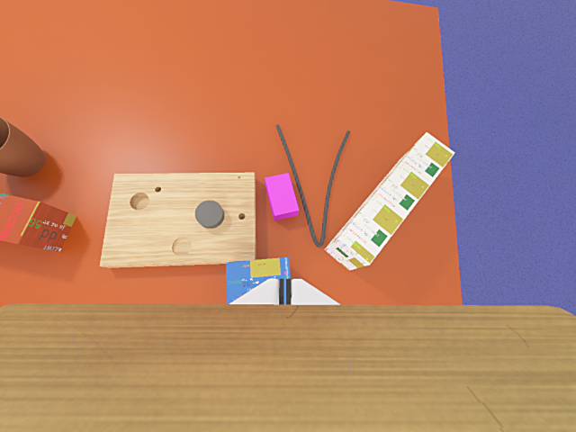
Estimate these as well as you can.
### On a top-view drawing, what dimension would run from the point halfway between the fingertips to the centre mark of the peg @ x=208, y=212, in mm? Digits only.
136

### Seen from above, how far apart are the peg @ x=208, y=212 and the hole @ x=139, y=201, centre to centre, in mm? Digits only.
102

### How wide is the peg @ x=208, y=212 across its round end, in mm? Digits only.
37

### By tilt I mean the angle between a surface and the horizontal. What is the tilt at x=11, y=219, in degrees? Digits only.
0

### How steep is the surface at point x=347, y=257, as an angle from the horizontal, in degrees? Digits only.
90

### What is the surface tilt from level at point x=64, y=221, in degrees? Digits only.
90

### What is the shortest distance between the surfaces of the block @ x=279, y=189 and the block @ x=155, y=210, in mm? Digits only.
16

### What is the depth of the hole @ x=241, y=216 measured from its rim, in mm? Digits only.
16

